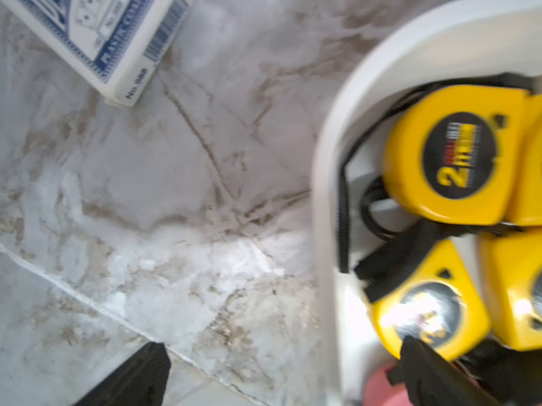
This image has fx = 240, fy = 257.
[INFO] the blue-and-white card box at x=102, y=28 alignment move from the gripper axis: Left: 9 centimeters, up: 11 centimeters.
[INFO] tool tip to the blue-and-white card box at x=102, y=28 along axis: 8 centimeters.
